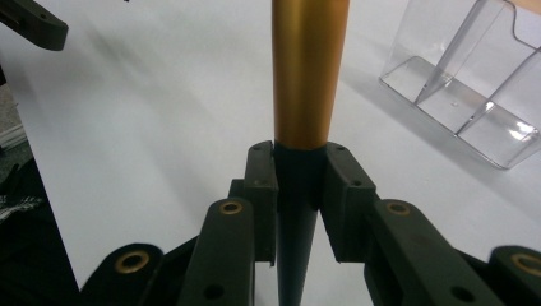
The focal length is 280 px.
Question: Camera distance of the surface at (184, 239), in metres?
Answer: 0.192 metres

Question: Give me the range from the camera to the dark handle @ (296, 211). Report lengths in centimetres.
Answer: 9.6 centimetres

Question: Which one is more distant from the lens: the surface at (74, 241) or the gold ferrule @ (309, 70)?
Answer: the surface at (74, 241)

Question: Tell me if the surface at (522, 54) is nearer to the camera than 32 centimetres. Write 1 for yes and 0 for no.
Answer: 1

